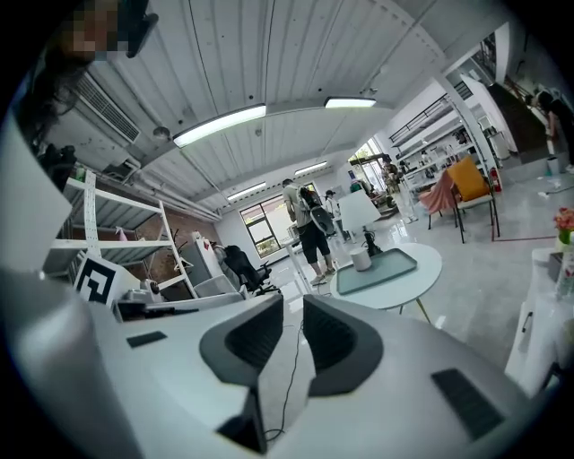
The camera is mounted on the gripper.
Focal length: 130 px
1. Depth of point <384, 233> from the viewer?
2.74m
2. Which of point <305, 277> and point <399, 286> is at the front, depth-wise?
point <399, 286>
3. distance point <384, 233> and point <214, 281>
3.36m
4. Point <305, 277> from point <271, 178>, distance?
3.28m
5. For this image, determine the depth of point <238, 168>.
3.03m
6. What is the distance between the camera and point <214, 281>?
1.41m
